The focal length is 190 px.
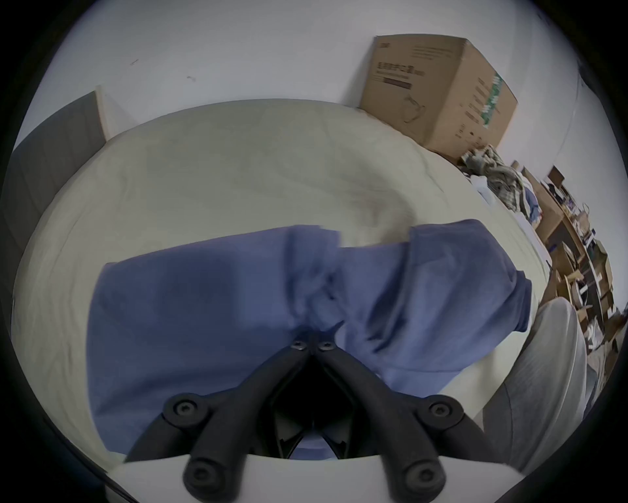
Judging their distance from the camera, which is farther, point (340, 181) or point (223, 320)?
point (340, 181)

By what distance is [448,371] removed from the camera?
0.109m

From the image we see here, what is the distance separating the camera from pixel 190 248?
0.450ft

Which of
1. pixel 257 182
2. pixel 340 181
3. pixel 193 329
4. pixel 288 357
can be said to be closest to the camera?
pixel 288 357

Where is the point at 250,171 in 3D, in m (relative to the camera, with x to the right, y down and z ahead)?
(-0.090, -0.113, 0.235)

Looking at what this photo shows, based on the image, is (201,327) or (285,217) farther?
(285,217)

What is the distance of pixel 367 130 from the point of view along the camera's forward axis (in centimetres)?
47.2

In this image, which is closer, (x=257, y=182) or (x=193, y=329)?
(x=193, y=329)

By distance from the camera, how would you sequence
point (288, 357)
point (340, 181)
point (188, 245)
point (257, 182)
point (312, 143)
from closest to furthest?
point (288, 357), point (188, 245), point (257, 182), point (340, 181), point (312, 143)

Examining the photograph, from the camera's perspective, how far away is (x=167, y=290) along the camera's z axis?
115 millimetres

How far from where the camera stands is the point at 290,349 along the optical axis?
85 millimetres

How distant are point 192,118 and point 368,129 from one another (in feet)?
2.003

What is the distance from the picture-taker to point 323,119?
0.473 meters

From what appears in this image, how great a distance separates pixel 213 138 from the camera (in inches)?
12.20

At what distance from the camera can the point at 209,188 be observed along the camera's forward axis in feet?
0.667

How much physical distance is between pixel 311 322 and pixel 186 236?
0.473ft

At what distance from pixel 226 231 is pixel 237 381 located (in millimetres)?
132

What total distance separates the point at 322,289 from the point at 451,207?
306 millimetres

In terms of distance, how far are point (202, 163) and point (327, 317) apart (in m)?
0.290

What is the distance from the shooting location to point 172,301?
11.3cm

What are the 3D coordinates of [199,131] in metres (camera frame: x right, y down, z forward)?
(-0.285, -0.299, 0.339)

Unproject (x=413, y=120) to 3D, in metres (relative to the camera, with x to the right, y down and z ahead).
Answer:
(0.389, -0.520, 0.540)

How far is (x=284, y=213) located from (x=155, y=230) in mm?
150
